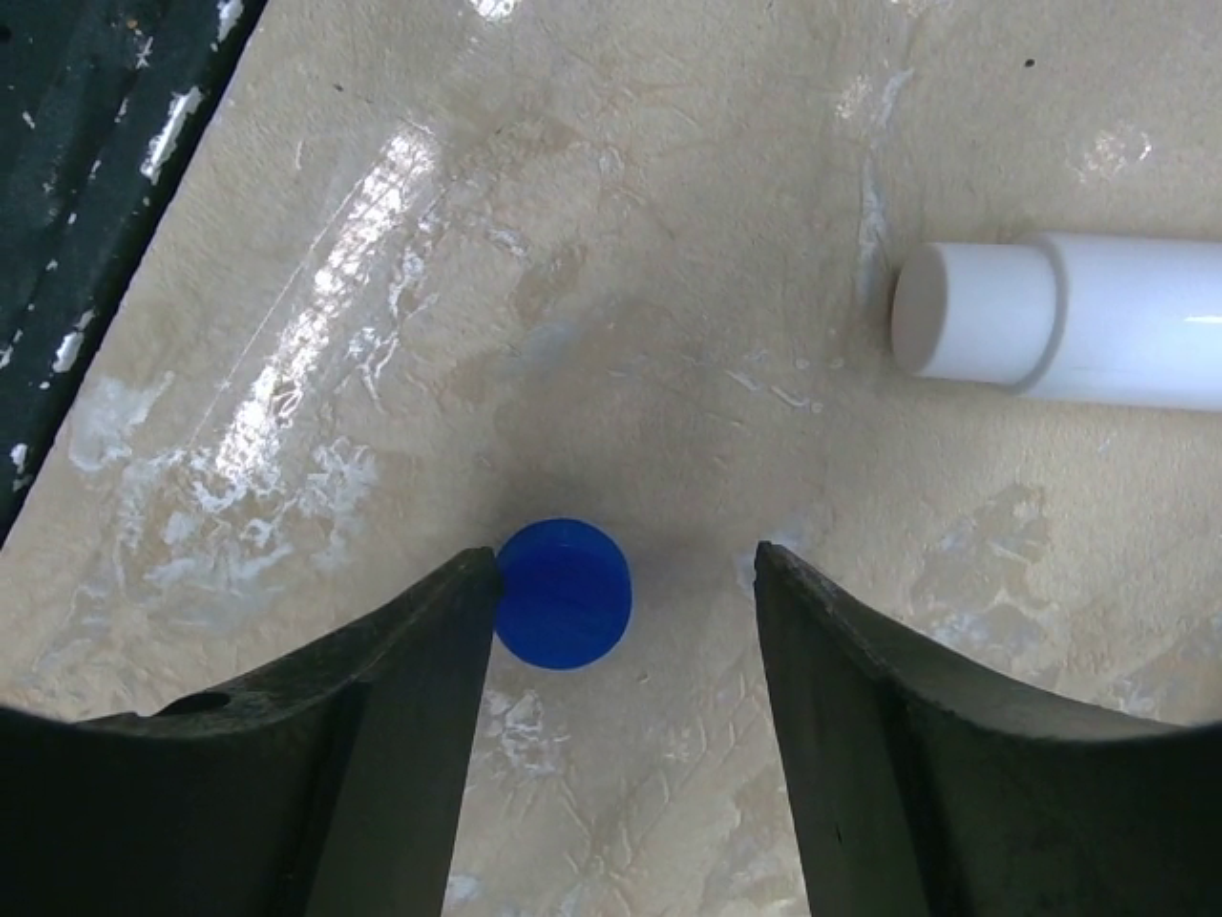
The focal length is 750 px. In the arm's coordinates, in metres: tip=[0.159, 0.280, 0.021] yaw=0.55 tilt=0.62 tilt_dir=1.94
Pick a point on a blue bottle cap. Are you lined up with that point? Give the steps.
Blue bottle cap: pixel (564, 595)
Going straight down, the gripper lands at: (618, 560)
Gap right in the image ≈ -0.011 m
Gap up in the image ≈ -0.005 m
Image right, in the arm's axes = (cos(yaw), sin(yaw)) = (cos(0.55), sin(0.55)) = (0.853, 0.523)
Image up, in the arm's axes = (-sin(yaw), cos(yaw)) = (-0.523, 0.853)
Move = gap right × image right + gap up × image up = -0.011 × (0.853, 0.523) + (-0.005) × (-0.523, 0.853) = (-0.007, -0.010) m
Target = tip + move = (0.159, 0.280) + (-0.007, -0.010) = (0.152, 0.270) m
Length of the move = √((-0.007)² + (-0.010)²) = 0.012 m
Lined up (within 0.02 m)? 0.012 < 0.02, so yes
